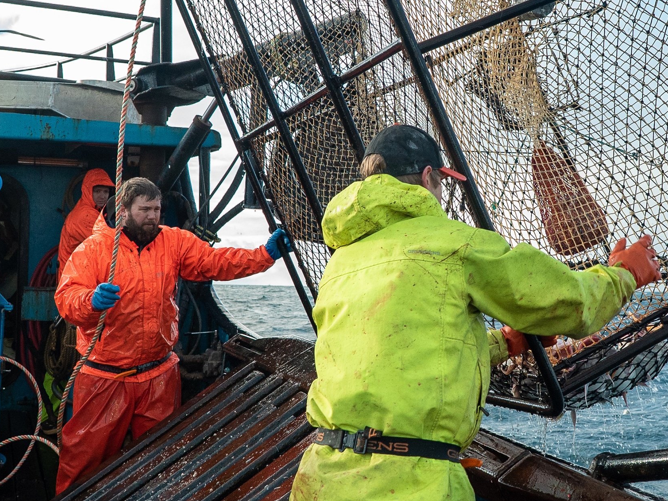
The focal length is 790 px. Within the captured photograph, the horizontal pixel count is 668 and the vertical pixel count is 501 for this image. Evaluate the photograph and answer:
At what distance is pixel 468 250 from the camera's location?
2.05 m

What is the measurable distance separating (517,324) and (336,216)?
597 mm

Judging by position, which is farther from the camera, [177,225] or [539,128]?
[177,225]

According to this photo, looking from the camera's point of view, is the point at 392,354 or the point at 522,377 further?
the point at 522,377

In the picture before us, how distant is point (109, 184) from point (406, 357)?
4659 millimetres

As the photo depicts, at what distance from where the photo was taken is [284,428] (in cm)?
334

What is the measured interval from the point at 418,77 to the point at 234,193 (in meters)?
3.51

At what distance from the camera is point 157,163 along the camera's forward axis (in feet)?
20.5

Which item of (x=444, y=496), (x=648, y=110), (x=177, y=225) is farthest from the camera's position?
(x=177, y=225)

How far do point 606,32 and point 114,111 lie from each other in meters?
5.22

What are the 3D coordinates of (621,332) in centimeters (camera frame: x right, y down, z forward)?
(95, 27, 254)

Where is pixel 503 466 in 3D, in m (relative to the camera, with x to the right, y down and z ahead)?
(0.57, 0.73, 2.62)

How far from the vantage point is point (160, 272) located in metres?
4.45

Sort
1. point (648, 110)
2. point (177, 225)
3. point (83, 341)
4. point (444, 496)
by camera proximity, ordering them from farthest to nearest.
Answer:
1. point (177, 225)
2. point (83, 341)
3. point (648, 110)
4. point (444, 496)

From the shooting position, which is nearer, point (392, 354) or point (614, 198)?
point (392, 354)

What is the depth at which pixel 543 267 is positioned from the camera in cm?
202

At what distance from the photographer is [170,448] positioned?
12.6 ft

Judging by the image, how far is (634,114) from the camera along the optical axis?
267 cm

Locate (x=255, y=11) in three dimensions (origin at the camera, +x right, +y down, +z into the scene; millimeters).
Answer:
(-355, -1100, 3662)

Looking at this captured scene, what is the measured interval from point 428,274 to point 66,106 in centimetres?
557

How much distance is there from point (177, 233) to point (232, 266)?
392 millimetres

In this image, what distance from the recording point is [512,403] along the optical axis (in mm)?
2773

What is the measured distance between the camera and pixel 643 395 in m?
17.4
